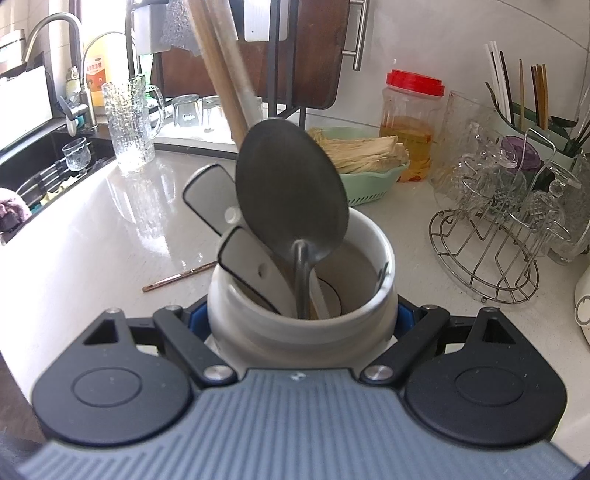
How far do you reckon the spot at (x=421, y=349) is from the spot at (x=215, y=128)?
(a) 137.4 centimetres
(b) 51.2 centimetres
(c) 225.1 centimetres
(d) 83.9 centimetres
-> b
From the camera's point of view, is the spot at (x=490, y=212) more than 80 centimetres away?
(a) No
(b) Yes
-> a
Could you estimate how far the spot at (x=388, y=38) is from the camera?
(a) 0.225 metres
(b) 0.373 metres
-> b
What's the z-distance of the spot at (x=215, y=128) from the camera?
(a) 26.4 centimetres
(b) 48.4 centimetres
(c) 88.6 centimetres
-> b
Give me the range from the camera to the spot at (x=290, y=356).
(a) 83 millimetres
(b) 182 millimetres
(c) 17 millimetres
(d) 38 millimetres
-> a
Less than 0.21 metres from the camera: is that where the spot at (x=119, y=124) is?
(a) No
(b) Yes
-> a
